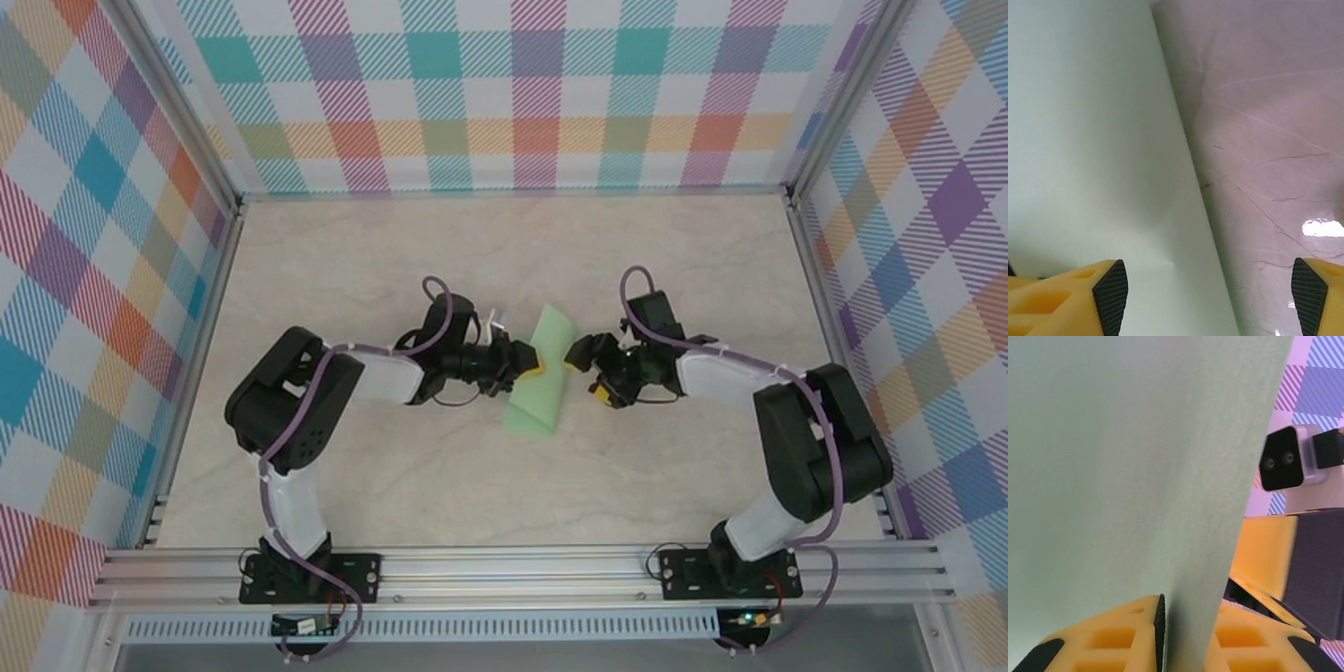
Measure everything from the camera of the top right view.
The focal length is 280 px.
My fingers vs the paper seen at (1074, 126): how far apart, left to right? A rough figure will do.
Approximately 4 cm left.
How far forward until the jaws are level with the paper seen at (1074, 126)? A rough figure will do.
2 cm or so.
